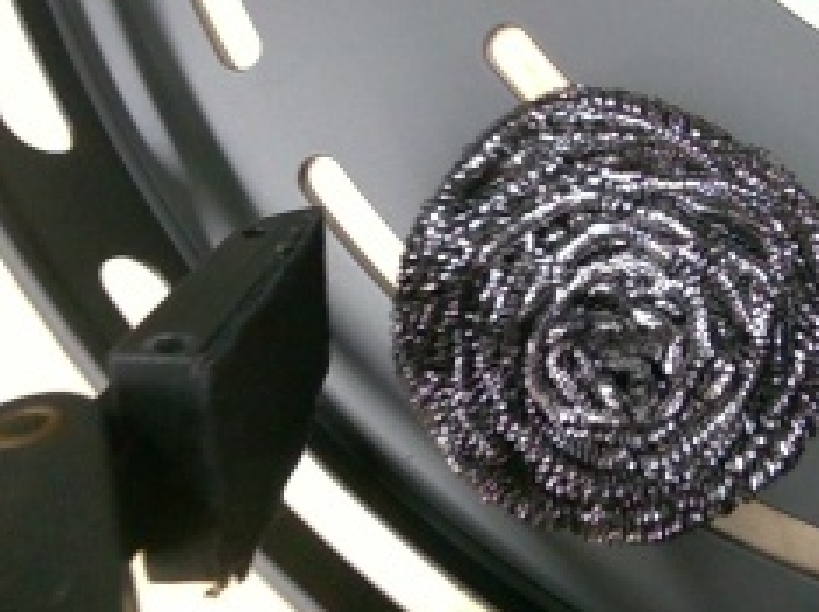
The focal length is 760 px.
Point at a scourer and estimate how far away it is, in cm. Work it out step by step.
Location: (624, 306)
Opposite edges: (415, 221), (818, 423)
Size in pixels = √((818 − 415)² + (423 − 221)²) = 451 px
Real size ≈ 5.6 cm
Depth = focal length × real size / size in pixels = 760 × 5.6 / 451 = 9.4 cm
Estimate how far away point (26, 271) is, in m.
0.10
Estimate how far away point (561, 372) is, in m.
0.09
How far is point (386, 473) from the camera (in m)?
0.14
